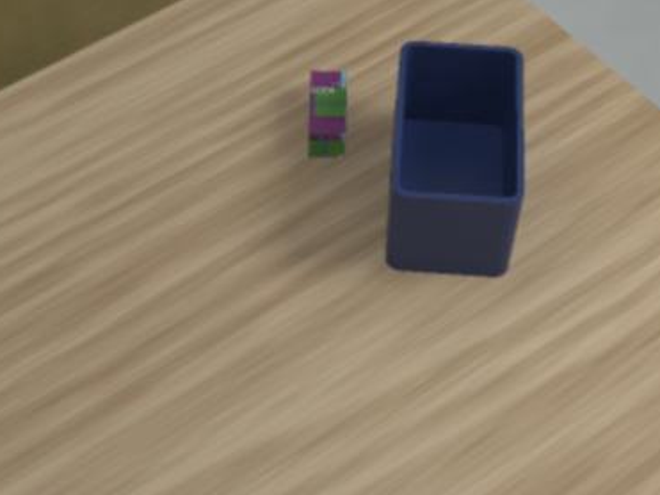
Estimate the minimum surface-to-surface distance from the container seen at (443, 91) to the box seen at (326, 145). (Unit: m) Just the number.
0.028
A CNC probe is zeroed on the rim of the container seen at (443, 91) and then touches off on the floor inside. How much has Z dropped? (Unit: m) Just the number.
0.063
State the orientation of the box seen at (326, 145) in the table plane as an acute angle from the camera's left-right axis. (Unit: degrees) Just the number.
89
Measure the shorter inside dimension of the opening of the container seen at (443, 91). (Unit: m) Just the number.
0.064
